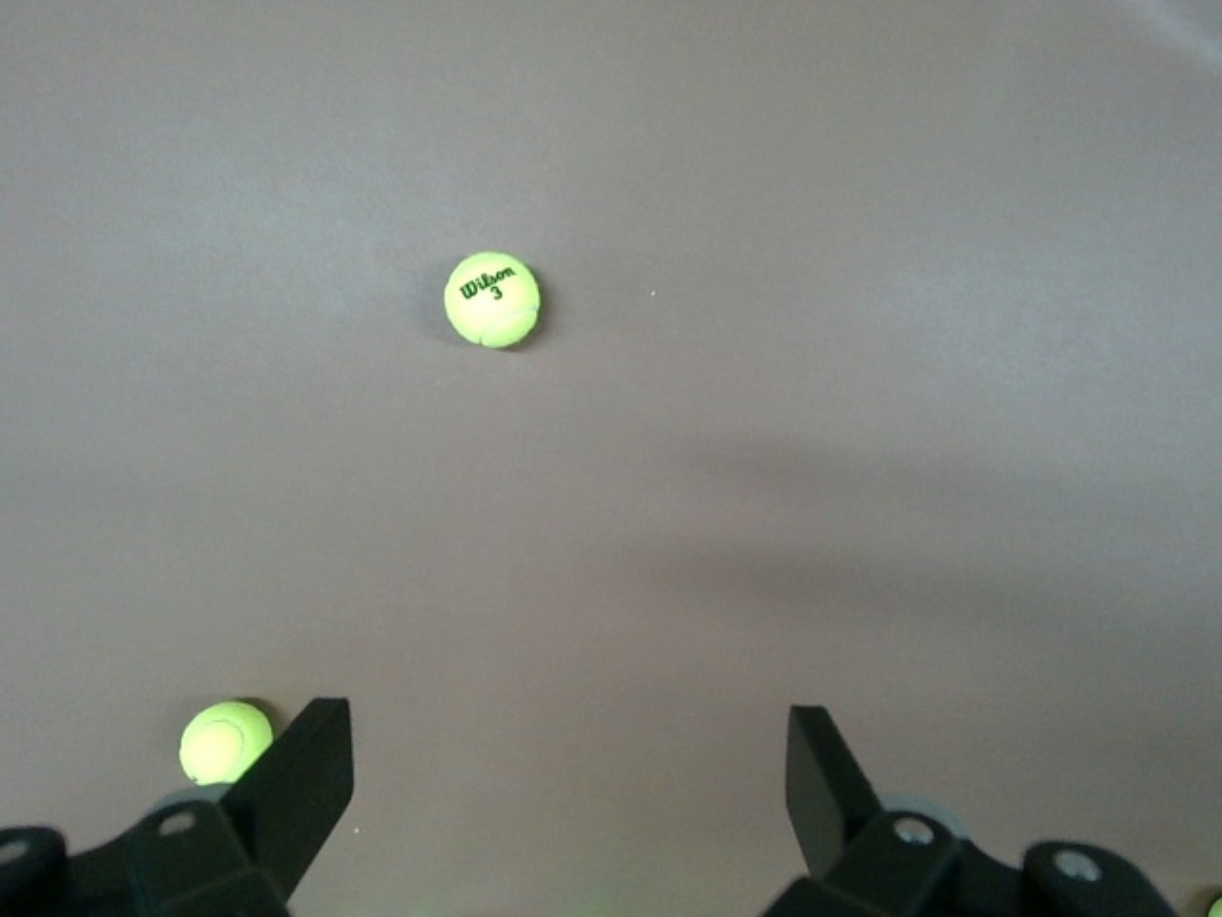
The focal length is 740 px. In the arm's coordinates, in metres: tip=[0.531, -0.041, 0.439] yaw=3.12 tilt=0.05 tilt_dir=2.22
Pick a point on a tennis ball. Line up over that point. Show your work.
Tennis ball: at (489, 291)
Spot straight below the gripper: (587, 474)
Error right in the image: about -0.064 m
Error up in the image: about 0.140 m
Image right, in the arm's axes = (cos(yaw), sin(yaw)) = (cos(3.12), sin(3.12)) = (-1.000, 0.022)
Image up, in the arm's axes = (-sin(yaw), cos(yaw)) = (-0.022, -1.000)
Move = error right * image right + error up * image up = -0.064 * (-1.000, 0.022) + 0.140 * (-0.022, -1.000) = (0.061, -0.141) m
Target = tip + move = (0.531, -0.041) + (0.061, -0.141) = (0.592, -0.182) m
Distance to move = sqrt(0.061^2 + (-0.141)^2) = 0.154 m
Lined up to begin with (within 0.02 m)? 0.154 >= 0.02, so no
